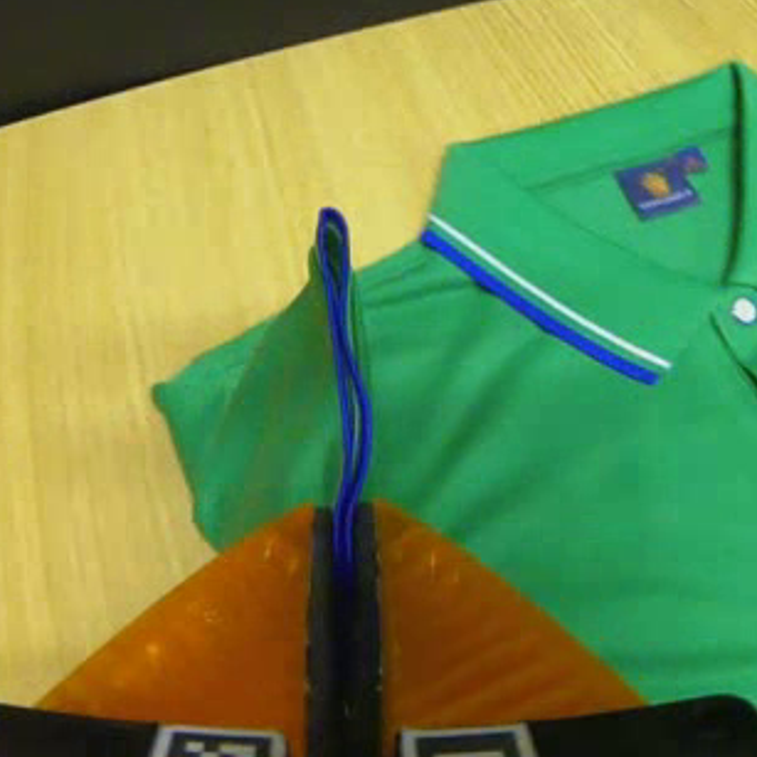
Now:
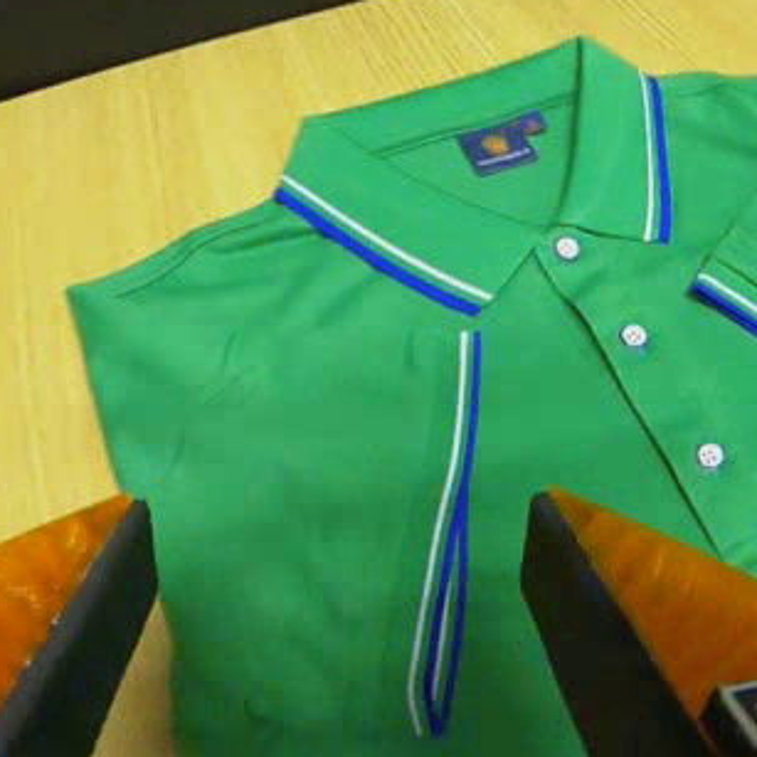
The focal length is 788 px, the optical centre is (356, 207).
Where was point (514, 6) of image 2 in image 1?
[651, 17]
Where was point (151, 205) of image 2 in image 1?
[277, 239]
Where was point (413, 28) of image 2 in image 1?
[546, 37]
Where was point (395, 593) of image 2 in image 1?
hidden
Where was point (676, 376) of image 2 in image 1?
out of view
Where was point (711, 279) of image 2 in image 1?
out of view
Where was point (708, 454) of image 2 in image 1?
out of view
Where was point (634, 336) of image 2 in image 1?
out of view
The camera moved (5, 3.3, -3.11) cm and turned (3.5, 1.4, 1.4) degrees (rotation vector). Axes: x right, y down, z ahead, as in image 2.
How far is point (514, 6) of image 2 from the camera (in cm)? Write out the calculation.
Match in image 1: (651, 17)
Lens distortion: too large to triangulate
Depth ~ 40.1 cm
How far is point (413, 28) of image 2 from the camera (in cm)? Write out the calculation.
Match in image 1: (546, 37)
Lens distortion: too large to triangulate
Depth ~ 39.6 cm
